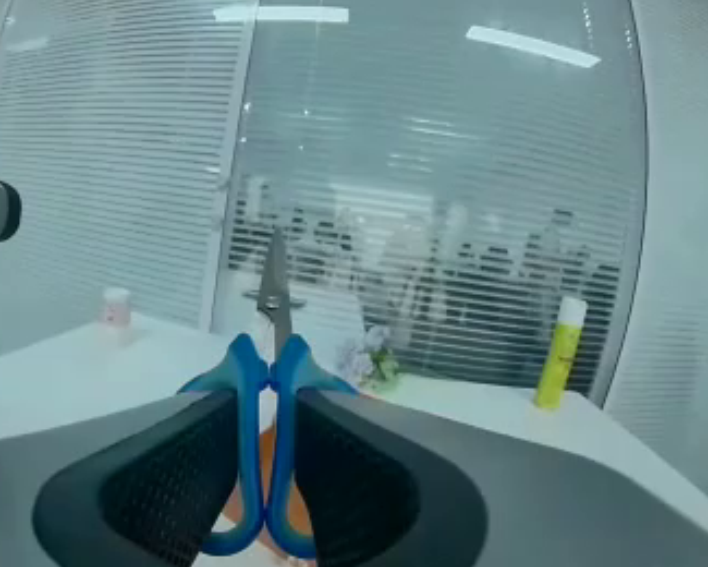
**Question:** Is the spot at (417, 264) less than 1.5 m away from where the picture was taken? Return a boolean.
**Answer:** true

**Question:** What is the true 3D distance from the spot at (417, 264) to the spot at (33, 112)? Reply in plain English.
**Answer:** The spot at (33, 112) lies at a distance from the spot at (417, 264) of about 1.200 m.

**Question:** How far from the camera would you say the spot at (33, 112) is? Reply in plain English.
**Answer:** The z-distance from the camera to the spot at (33, 112) is 0.608 m.

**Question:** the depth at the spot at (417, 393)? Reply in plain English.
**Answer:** The z-distance from the camera to the spot at (417, 393) is 0.705 m.

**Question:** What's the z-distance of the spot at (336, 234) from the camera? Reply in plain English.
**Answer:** Looking through the camera, the spot at (336, 234) is about 0.742 m away.

